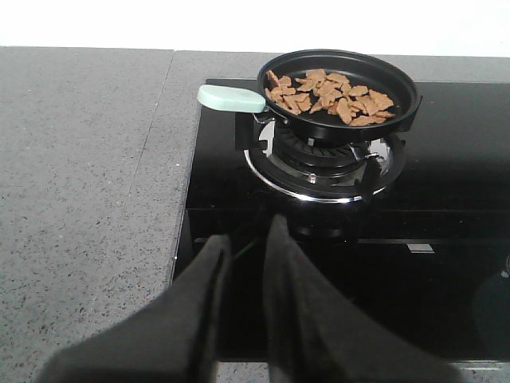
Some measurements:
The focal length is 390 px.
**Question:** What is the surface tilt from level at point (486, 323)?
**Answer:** 1 degree

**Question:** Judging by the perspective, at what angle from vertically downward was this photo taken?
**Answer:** 46 degrees

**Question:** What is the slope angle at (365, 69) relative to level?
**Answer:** 62 degrees

